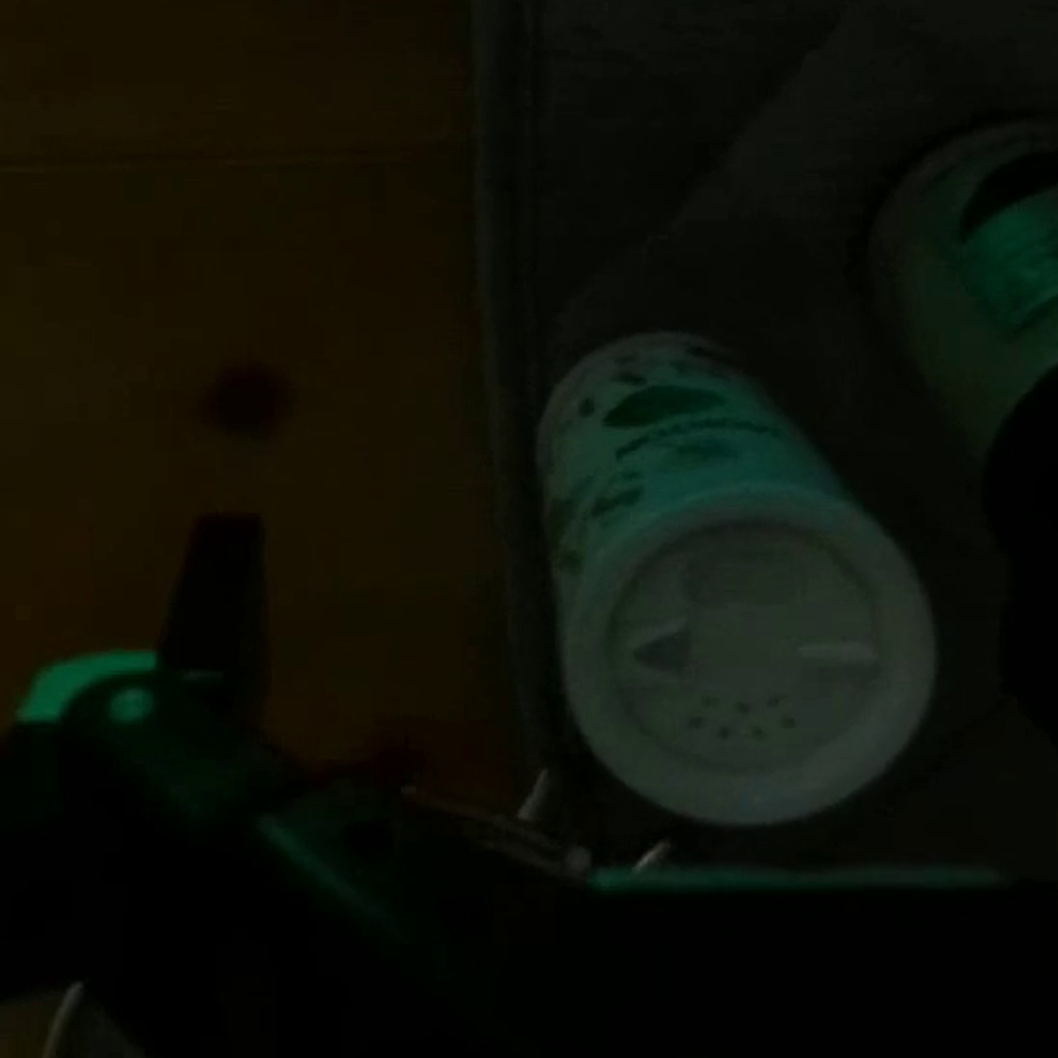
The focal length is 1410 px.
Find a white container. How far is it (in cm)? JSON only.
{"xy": [742, 598], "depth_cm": 15.9}
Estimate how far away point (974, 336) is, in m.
0.19
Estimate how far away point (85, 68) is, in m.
0.24
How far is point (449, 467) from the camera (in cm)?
25.6
